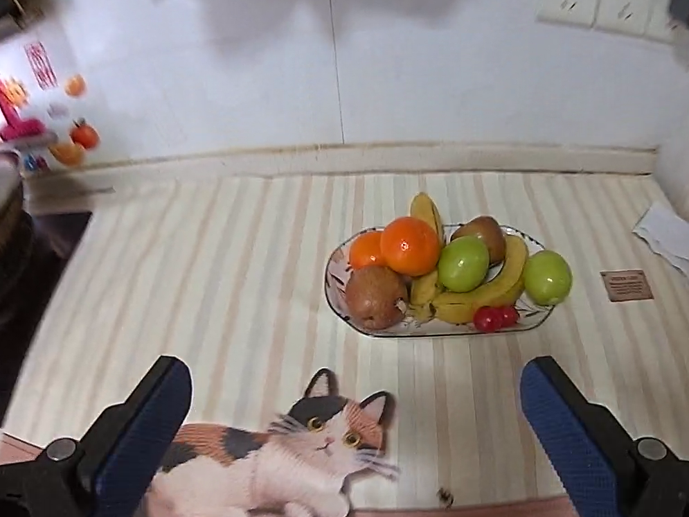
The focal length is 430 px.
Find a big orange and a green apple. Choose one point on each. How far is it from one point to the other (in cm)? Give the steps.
Big orange: at (410, 240), depth ~ 43.1 cm
Green apple: at (463, 263), depth ~ 43.1 cm
Offset across the image ~ 6.1 cm
Depth offset = 43.1 - 43.1 = 0.0 cm
Distance = sqrt(offset across the image**2 + depth offset**2) = sqrt(6.1**2 + 0.0**2) = 6.1 cm
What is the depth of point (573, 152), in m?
0.616
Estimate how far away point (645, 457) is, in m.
0.065
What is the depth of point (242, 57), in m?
0.529
